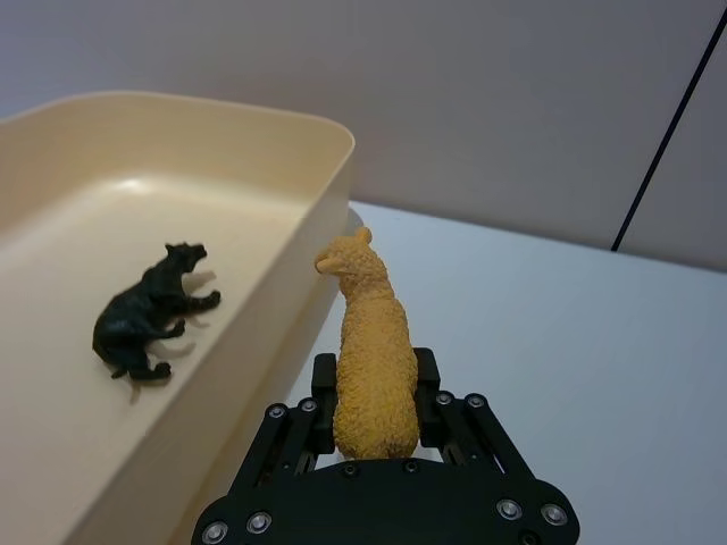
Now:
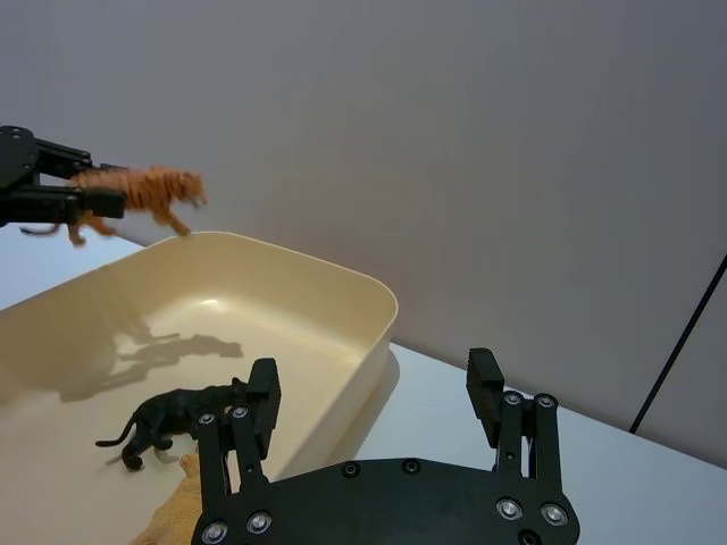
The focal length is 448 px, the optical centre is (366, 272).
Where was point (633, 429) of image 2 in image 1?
[615, 246]
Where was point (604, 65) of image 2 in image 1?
out of view
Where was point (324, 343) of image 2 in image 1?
[273, 209]
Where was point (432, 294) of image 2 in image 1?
[388, 133]
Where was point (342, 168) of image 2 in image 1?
out of view
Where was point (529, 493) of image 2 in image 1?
on the gripper
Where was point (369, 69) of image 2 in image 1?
out of view
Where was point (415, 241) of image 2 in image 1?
[361, 67]
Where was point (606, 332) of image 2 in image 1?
[585, 141]
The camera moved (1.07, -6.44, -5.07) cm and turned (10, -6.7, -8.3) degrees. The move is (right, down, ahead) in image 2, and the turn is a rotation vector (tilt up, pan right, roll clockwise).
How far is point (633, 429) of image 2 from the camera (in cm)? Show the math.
In image 1: (615, 246)
Lens distortion: small
With the camera's turn undone = (615, 246) rotated by (-10, 6.7, 8.3) degrees = (688, 369)
Shift in y = 369 - 429 = -60 px
Pixels from centre = 369 - 272 = 97 px
Depth = (focal length * move down - pixels from centre * move ahead) / shift = (448 * (-6.44) - 97 * (-5.07)) / (-60) = (-2885.12 - (-491.79)) / (-60) = -2393.33 / (-60) = 39.9 cm
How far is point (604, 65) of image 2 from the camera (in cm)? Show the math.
In image 1: out of view, so can't triangulate
Depth ≈ 29.9 cm
